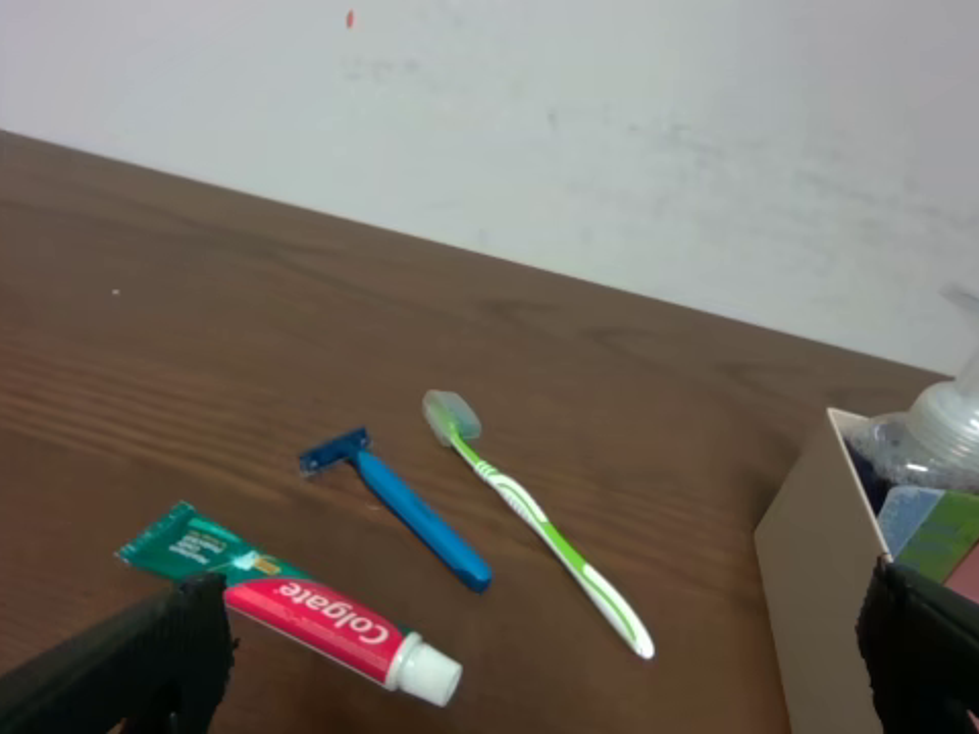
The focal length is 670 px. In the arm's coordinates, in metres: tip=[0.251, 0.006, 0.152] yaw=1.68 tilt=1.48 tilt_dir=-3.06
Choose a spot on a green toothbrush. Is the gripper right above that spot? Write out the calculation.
Green toothbrush: at (449, 414)
Going straight down, the gripper lands: below the image
Offset right in the image ≈ -0.009 m
Offset up in the image ≈ 0.249 m
Image right, in the arm's axes = (cos(yaw), sin(yaw)) = (cos(1.68), sin(1.68)) = (-0.109, 0.994)
Image up, in the arm's axes = (-sin(yaw), cos(yaw)) = (-0.994, -0.109)
Move = offset right × image right + offset up × image up = -0.009 × (-0.109, 0.994) + 0.249 × (-0.994, -0.109) = (-0.247, -0.036) m
Target = tip + move = (0.251, 0.006) + (-0.247, -0.036) = (0.004, -0.030) m
Length of the move = √((-0.247)² + (-0.036)²) = 0.250 m
Lined up (within 0.02 m)? 0.250 ≥ 0.02, so no
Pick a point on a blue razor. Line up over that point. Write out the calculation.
Blue razor: at (349, 447)
Going straight down, the gripper lands: below the image
Offset right in the image ≈ -0.057 m
Offset up in the image ≈ 0.209 m
Image right, in the arm's axes = (cos(yaw), sin(yaw)) = (cos(1.68), sin(1.68)) = (-0.109, 0.994)
Image up, in the arm's axes = (-sin(yaw), cos(yaw)) = (-0.994, -0.109)
Move = offset right × image right + offset up × image up = -0.057 × (-0.109, 0.994) + 0.209 × (-0.994, -0.109) = (-0.202, -0.079) m
Target = tip + move = (0.251, 0.006) + (-0.202, -0.079) = (0.049, -0.073) m
Length of the move = √((-0.202)² + (-0.079)²) = 0.217 m
Lined up already (within 0.02 m)? 0.217 ≥ 0.02, so no
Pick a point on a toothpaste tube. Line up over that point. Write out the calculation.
Toothpaste tube: at (186, 547)
Going straight down, the gripper lands: below the image
Offset right in the image ≈ -0.105 m
Offset up in the image ≈ 0.130 m
Image right, in the arm's axes = (cos(yaw), sin(yaw)) = (cos(1.68), sin(1.68)) = (-0.109, 0.994)
Image up, in the arm's axes = (-sin(yaw), cos(yaw)) = (-0.994, -0.109)
Move = offset right × image right + offset up × image up = -0.105 × (-0.109, 0.994) + 0.130 × (-0.994, -0.109) = (-0.118, -0.119) m
Target = tip + move = (0.251, 0.006) + (-0.118, -0.119) = (0.133, -0.113) m
Length of the move = √((-0.118)² + (-0.119)²) = 0.168 m
Lined up already (within 0.02 m)? 0.168 ≥ 0.02, so no
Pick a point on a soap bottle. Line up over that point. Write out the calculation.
Soap bottle: at (943, 447)
Going straight down, the gripper lands: below the image
Offset right in the image ≈ 0.199 m
Offset up in the image ≈ 0.161 m
Image right, in the arm's axes = (cos(yaw), sin(yaw)) = (cos(1.68), sin(1.68)) = (-0.109, 0.994)
Image up, in the arm's axes = (-sin(yaw), cos(yaw)) = (-0.994, -0.109)
Move = offset right × image right + offset up × image up = 0.199 × (-0.109, 0.994) + 0.161 × (-0.994, -0.109) = (-0.182, 0.180) m
Target = tip + move = (0.251, 0.006) + (-0.182, 0.180) = (0.069, 0.186) m
Length of the move = √((-0.182)² + 0.180²) = 0.256 m
Lined up already (within 0.02 m)? 0.256 ≥ 0.02, so no
